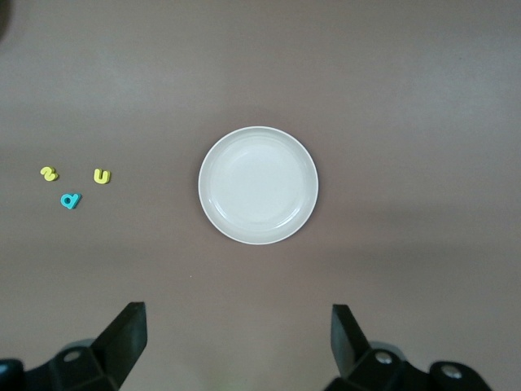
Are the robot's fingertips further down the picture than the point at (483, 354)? No.
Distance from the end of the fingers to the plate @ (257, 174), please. About 38.6 centimeters.
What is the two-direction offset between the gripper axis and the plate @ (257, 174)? Right 0.6 centimeters, up 5.3 centimeters.
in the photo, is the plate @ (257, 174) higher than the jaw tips Yes.
